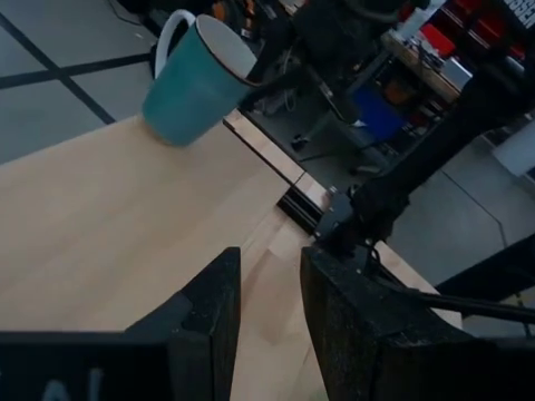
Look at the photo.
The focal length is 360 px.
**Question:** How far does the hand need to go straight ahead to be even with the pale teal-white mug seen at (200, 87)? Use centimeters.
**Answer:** 28.8 centimeters

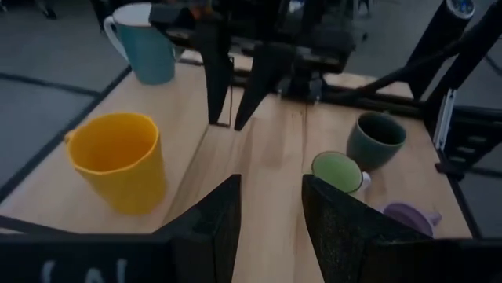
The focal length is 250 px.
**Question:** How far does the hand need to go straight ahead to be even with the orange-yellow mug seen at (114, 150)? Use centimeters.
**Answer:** 18.5 centimeters

